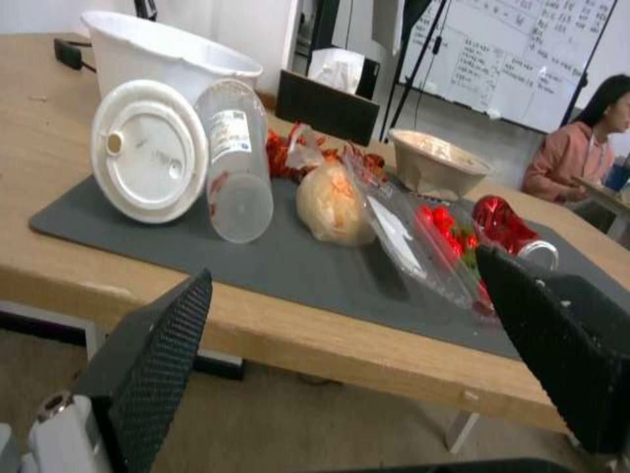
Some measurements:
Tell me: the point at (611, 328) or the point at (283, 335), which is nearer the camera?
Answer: The closer one is the point at (611, 328).
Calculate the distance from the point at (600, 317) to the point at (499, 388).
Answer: Best guess: 19.7 cm.
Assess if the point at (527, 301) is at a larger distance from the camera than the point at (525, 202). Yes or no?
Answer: No.
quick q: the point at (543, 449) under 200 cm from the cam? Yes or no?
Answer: Yes.
